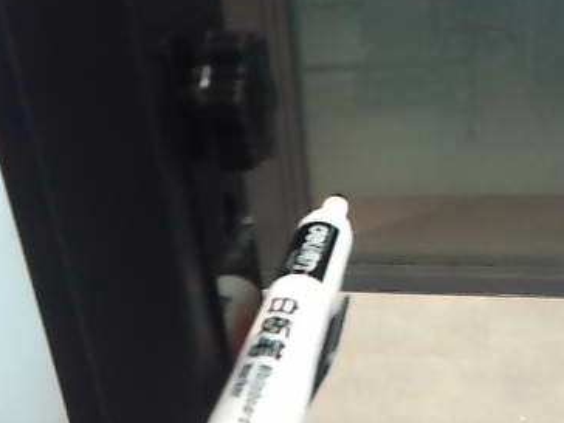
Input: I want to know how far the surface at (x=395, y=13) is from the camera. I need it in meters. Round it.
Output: Somewhere near 1.67 m.
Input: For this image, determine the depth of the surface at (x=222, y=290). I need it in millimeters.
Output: The camera is 136 mm from the surface at (x=222, y=290).
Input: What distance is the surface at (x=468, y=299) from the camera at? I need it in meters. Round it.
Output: 1.84 m, roughly.
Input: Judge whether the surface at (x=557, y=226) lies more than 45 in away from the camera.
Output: Yes
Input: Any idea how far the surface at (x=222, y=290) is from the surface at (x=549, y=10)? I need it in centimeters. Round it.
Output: Looks like 169 cm.
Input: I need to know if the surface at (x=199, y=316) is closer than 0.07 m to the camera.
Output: No
